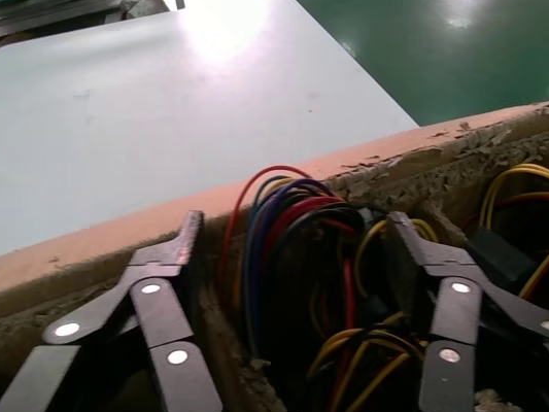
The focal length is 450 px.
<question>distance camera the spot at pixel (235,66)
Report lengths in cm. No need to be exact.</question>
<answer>Close to 76 centimeters.</answer>
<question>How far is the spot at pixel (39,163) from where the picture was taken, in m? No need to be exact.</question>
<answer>It's about 0.61 meters away.</answer>
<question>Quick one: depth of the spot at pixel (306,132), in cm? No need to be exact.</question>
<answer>The camera is 64 centimeters from the spot at pixel (306,132).</answer>
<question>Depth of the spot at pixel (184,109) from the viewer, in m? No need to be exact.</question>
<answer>I'd estimate 0.68 meters.</answer>
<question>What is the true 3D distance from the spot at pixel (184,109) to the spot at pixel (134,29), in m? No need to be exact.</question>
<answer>~0.30 meters</answer>
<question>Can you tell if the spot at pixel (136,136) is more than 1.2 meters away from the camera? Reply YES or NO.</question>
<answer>NO.</answer>
